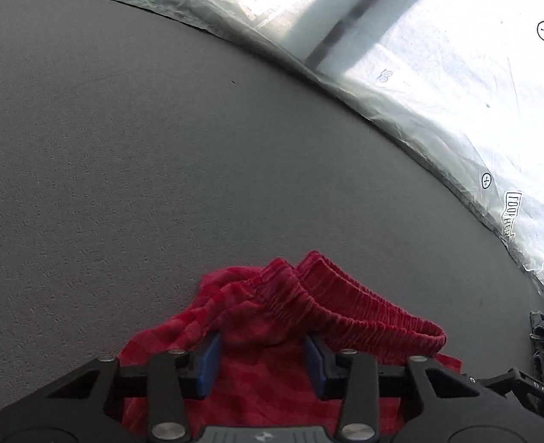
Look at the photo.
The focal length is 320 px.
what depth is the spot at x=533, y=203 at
Approximately 487 mm.
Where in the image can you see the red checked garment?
x=264, y=328
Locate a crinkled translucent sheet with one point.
x=477, y=78
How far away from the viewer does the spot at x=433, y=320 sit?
Approximately 284 mm.
